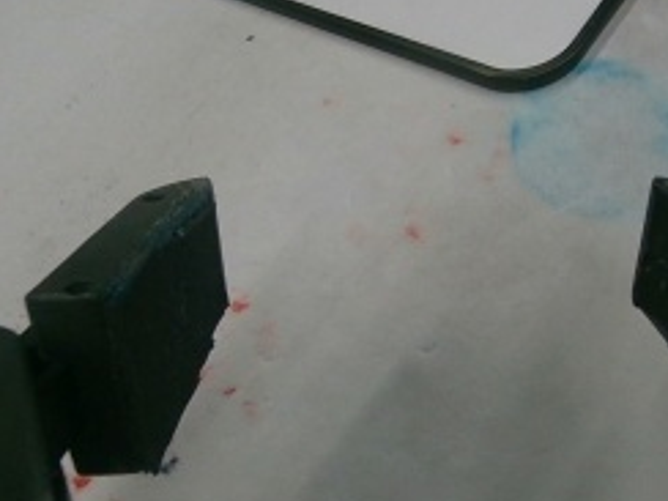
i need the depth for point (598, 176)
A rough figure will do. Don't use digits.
Thirteen centimetres.
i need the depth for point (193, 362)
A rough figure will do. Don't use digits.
Ten centimetres.
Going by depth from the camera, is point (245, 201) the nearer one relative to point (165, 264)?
No.
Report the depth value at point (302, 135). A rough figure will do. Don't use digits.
Seventeen centimetres.
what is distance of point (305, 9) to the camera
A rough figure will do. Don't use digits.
Nineteen centimetres.
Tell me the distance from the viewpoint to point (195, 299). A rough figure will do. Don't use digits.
Ten centimetres.
